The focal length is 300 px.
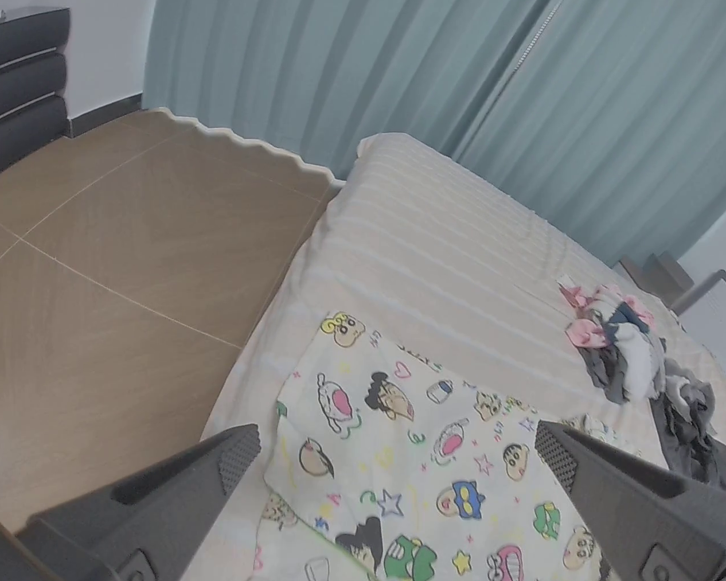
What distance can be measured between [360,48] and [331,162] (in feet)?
1.837

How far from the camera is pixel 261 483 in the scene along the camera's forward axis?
21.6 cm

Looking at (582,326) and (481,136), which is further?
(481,136)

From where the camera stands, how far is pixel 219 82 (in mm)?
1201

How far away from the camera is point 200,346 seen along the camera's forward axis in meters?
0.690

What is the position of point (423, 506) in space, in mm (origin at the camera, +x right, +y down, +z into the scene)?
(51, 200, 235)

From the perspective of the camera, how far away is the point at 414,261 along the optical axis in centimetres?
50.2

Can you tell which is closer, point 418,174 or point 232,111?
point 418,174

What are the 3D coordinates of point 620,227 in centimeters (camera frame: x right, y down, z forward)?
(148.5, -36.5, 132.7)

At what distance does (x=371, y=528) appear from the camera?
0.200 metres

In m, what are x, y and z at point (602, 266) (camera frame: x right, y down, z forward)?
(1.088, -0.106, 1.098)

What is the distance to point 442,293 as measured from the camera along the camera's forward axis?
47.4cm

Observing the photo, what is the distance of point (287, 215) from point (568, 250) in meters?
1.099

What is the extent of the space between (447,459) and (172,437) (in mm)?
562

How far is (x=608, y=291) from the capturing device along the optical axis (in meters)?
0.607

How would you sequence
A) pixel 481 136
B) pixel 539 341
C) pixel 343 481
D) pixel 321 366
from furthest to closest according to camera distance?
1. pixel 481 136
2. pixel 539 341
3. pixel 321 366
4. pixel 343 481

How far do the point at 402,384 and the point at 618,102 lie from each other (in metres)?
1.575

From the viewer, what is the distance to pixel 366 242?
0.486 meters

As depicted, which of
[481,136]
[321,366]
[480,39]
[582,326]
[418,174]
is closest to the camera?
[321,366]

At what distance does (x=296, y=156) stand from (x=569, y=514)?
5.413ft

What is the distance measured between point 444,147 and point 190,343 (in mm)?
1248

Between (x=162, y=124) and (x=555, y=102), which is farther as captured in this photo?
(x=162, y=124)

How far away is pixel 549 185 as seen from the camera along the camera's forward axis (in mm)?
1264
